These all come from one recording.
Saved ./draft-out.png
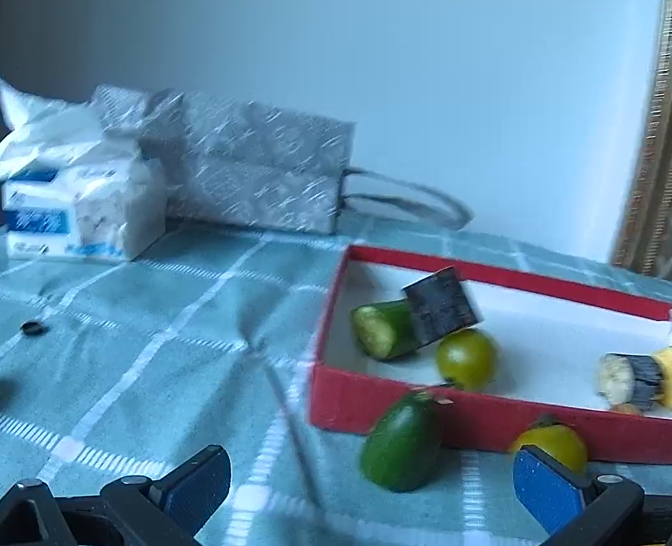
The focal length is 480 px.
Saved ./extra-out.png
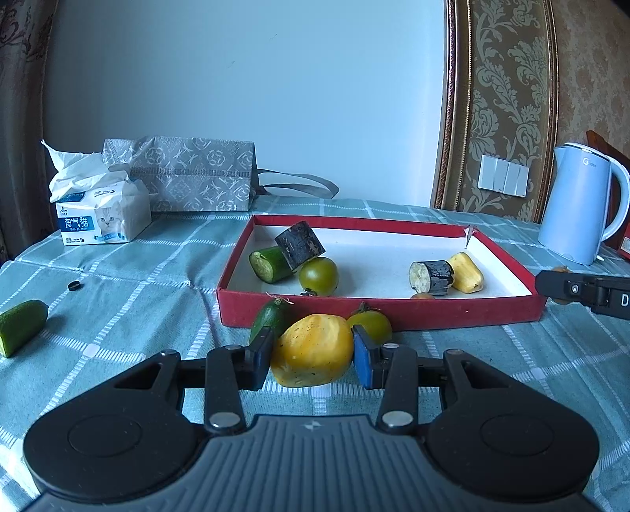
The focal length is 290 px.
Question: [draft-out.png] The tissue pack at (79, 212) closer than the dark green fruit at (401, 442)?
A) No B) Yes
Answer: A

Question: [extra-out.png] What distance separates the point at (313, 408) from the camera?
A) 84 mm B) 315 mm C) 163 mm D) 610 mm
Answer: C

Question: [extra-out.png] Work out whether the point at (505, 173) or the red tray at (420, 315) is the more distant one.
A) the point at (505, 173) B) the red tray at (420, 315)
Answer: A

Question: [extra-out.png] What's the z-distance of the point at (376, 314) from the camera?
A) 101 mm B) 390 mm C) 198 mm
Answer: C

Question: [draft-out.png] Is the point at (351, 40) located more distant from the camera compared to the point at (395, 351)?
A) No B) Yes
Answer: B

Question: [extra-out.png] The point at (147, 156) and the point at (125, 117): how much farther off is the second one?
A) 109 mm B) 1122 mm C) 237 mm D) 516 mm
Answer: C

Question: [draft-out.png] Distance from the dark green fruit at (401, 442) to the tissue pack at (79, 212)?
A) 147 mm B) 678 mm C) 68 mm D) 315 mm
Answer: D

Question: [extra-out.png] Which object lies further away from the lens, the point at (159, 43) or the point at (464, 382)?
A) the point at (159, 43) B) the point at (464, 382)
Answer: A

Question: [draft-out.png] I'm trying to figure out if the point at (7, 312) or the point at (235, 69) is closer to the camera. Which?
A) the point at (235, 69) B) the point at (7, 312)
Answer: B

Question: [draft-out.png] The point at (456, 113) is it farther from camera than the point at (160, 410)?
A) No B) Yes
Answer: B

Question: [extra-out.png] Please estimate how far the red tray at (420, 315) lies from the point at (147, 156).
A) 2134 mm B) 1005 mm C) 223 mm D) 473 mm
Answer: D

